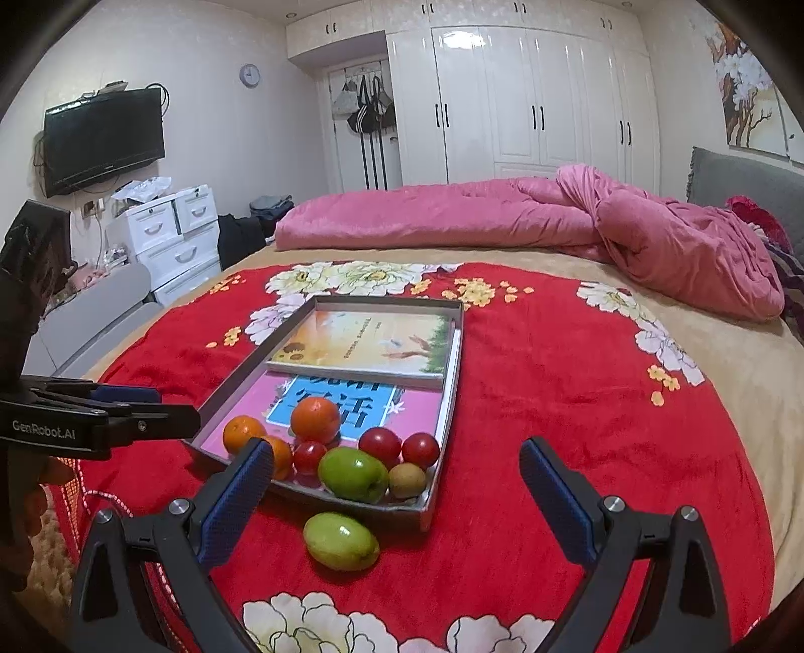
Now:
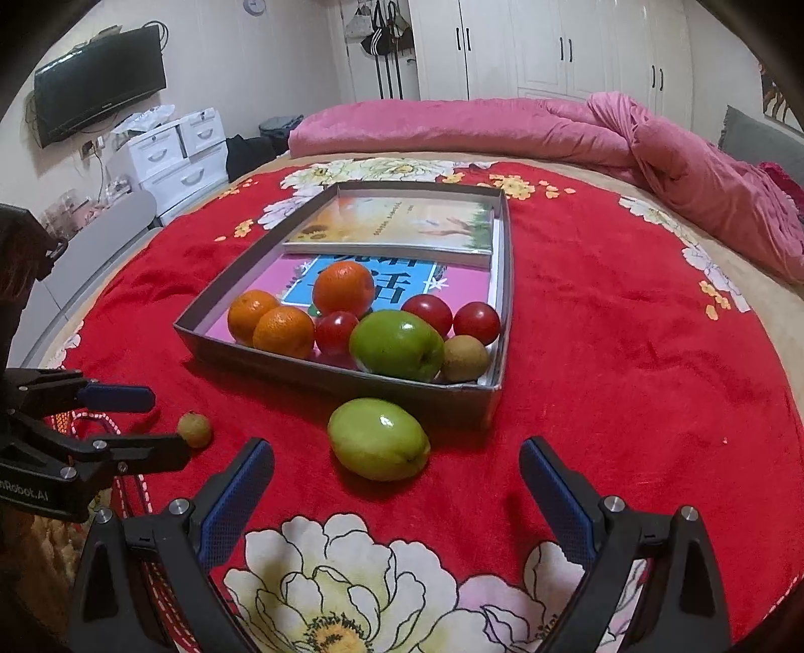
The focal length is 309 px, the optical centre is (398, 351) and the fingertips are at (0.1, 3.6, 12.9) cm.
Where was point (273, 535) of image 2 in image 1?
[264, 605]
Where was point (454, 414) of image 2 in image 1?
[397, 523]
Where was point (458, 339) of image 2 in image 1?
[401, 468]
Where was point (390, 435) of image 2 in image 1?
[346, 541]
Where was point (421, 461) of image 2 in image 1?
[373, 557]
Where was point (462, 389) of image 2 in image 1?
[397, 511]
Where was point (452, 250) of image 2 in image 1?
[409, 376]
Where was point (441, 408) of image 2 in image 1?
[387, 519]
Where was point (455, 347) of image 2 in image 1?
[397, 476]
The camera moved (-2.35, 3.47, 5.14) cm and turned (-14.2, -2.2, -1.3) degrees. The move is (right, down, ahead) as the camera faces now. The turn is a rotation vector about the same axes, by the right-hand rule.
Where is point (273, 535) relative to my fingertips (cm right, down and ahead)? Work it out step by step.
In image 1: (264, 605)
Lens distortion: too large to triangulate
Estimated depth ≈ 12.4 cm
Right of the camera ≈ -6.2 cm
Down from the camera ≈ 9.1 cm
Offset = (right, down, depth) - fingertips = (-6.2, 9.1, 12.4) - (0.1, 3.6, 12.9) = (-6.3, 5.5, -0.5) cm
Would closing now pinch that exact spot? no
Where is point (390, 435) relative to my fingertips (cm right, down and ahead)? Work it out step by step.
In image 1: (346, 541)
Lens distortion: too large to triangulate
Estimated depth ≈ 13.2 cm
Right of the camera = (x - centre x) · depth / focal length = (390 - 398) · 13.2 / 309 = -0.3 cm
Down from the camera = (y - centre y) · depth / focal length = (435 - 351) · 13.2 / 309 = 3.6 cm
Offset = (right, down, depth) - fingertips = (-0.3, 3.6, 13.2) - (0.1, 3.6, 12.9) = (-0.4, 0.0, 0.3) cm
Would closing now pinch that exact spot? yes
